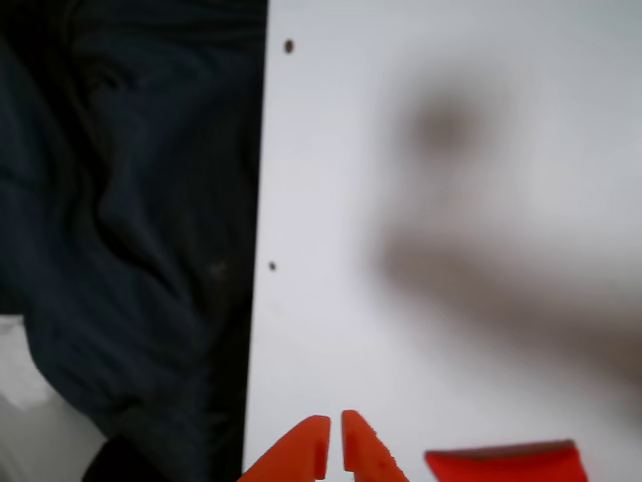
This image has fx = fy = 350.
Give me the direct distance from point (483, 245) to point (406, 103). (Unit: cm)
Approximately 9.1 centimeters.
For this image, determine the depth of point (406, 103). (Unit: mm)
It's about 200 millimeters away.
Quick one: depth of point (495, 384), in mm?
It's 215 millimeters away.
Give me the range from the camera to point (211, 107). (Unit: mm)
About 332 millimeters.
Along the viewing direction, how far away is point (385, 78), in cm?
20.3 centimeters from the camera.
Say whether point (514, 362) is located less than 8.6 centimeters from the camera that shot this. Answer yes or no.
no
